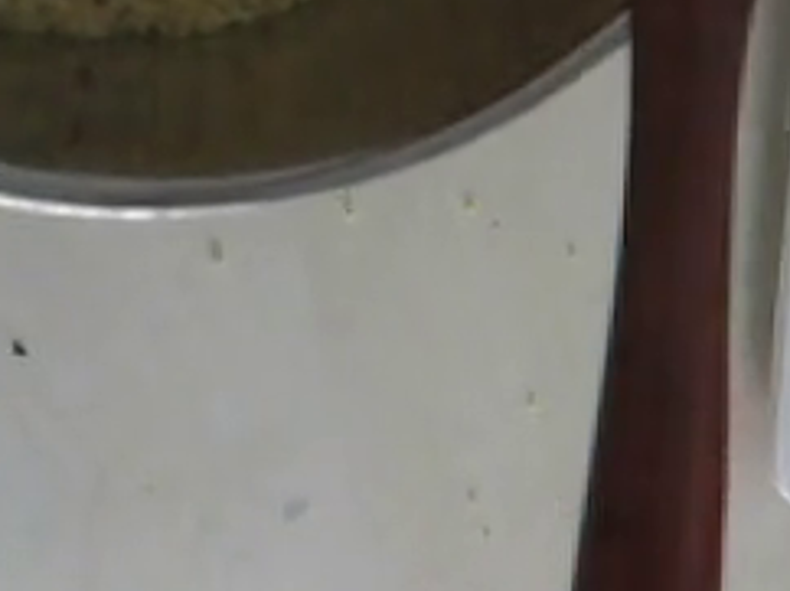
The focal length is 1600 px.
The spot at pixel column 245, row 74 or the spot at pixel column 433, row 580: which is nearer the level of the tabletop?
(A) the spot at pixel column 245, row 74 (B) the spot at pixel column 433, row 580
(B)
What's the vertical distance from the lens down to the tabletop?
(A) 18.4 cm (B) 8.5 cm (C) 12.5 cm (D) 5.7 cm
(A)
